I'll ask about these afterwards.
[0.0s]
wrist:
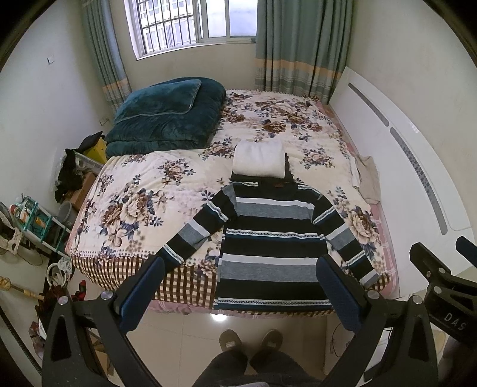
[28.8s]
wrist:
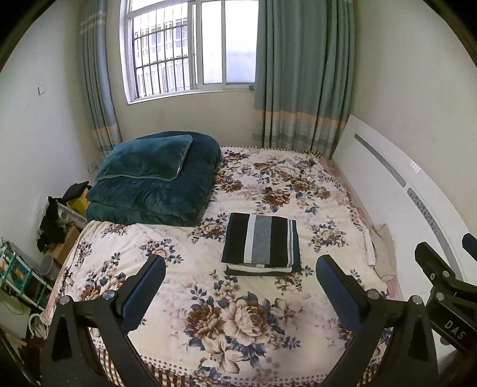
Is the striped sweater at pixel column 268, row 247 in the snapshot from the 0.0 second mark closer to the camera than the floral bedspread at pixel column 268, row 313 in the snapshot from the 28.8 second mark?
Nope

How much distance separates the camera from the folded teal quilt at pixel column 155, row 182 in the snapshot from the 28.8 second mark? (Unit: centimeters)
89.6 centimeters

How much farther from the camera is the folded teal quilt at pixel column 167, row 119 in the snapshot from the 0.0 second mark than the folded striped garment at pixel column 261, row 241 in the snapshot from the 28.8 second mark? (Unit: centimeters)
33.8 centimeters

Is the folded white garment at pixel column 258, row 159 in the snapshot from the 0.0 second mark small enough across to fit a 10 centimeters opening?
Nope

